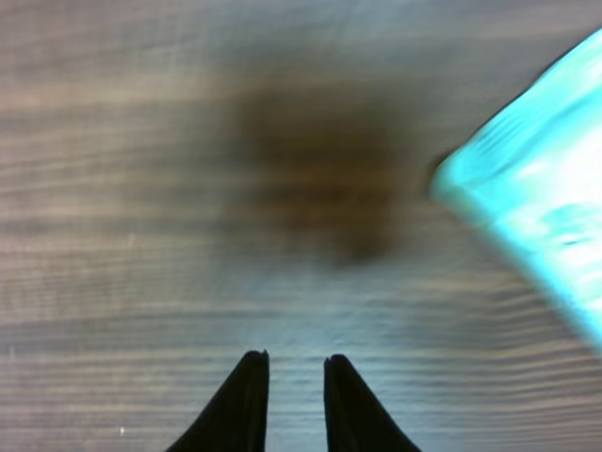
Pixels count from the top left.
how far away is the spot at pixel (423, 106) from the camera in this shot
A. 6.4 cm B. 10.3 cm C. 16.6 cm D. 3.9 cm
B
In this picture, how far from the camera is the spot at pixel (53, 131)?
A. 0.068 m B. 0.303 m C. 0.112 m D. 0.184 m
C
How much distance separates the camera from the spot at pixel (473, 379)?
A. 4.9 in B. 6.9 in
A
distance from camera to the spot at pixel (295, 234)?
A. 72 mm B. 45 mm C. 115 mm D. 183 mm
C
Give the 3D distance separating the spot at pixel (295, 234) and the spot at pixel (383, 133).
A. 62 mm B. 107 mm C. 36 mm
C
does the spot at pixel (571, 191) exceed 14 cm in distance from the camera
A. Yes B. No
B
